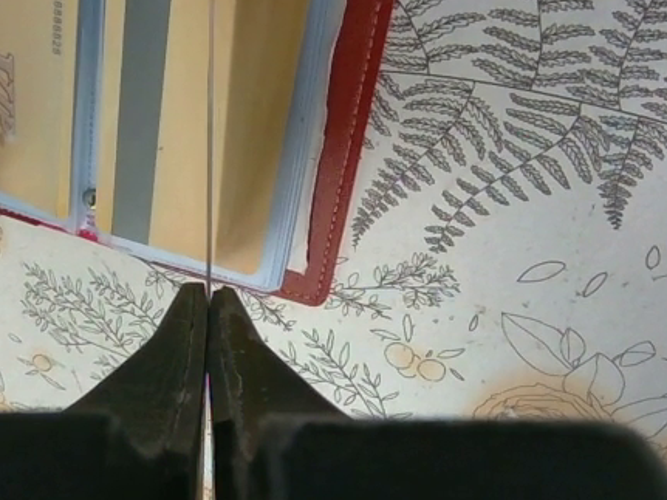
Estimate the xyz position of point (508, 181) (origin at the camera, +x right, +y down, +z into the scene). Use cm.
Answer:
(4.4, -1.8, 18.4)

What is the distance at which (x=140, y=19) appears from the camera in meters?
0.169

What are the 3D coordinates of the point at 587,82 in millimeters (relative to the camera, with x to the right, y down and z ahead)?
(59, -40, 170)

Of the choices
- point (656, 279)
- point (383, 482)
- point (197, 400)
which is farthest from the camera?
point (656, 279)

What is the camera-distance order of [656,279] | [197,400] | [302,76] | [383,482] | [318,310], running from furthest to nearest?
[318,310] → [656,279] → [302,76] → [197,400] → [383,482]

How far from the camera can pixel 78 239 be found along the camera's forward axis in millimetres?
221

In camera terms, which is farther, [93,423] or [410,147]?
[410,147]

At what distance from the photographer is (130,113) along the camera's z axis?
18.2cm

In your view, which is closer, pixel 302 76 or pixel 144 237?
pixel 302 76

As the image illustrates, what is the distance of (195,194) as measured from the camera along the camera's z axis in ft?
0.622

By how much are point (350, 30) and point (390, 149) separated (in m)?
0.035

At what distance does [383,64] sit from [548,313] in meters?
0.083

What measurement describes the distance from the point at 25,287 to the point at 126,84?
102 millimetres

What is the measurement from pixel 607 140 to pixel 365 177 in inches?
2.34

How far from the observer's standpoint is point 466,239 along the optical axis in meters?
0.194

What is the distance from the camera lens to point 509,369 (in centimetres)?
21.0

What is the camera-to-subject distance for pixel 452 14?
16.7 centimetres

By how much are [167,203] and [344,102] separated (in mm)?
60

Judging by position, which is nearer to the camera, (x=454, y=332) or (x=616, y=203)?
(x=616, y=203)

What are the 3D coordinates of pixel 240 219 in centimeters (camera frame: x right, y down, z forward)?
(-2.7, -0.9, 19.0)

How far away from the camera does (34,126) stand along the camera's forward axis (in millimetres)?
191

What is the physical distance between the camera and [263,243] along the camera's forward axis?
0.193 metres

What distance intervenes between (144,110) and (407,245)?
0.275 ft
